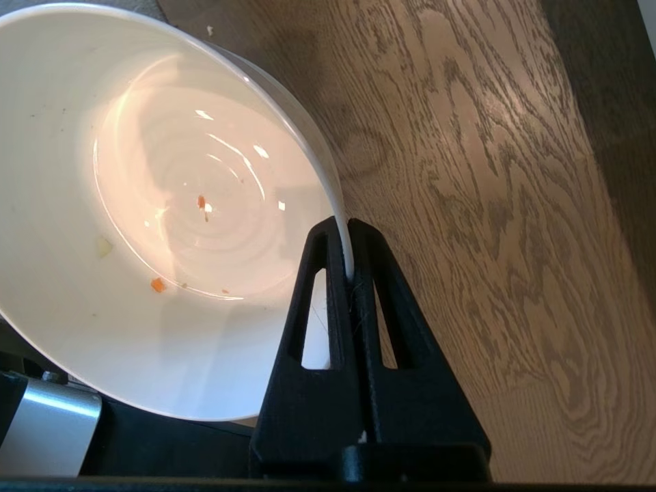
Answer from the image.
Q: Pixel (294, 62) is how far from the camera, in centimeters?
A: ~59.7 centimeters.
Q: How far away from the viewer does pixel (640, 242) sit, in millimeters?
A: ~597 millimeters.
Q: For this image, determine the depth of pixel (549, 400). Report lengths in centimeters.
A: ~69.6 centimeters.
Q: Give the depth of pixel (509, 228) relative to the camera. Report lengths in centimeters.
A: ~62.0 centimeters.
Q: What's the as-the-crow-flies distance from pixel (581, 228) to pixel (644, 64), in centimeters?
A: ~20.7 centimeters.
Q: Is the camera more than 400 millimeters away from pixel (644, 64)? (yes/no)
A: Yes.
